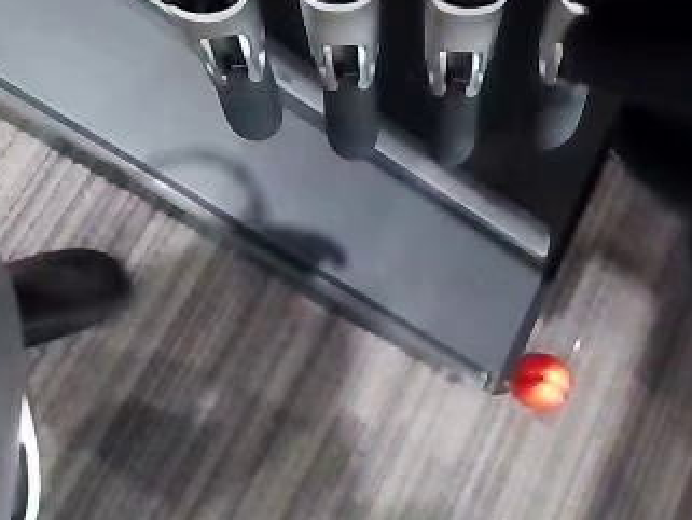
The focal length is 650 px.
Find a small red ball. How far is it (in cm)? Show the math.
Pixel: (540, 380)
Edge pixels: (530, 408), (555, 357)
Span in the image = √((555 − 530)² + (408 − 357)²) = 57 px
Physical span ≈ 6.0 cm
Depth = focal length × physical span / span in the image = 650 × 6.0 / 57 = 68.4 cm
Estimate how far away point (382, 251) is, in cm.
53.1
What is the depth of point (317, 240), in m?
0.513
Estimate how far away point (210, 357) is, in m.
0.601
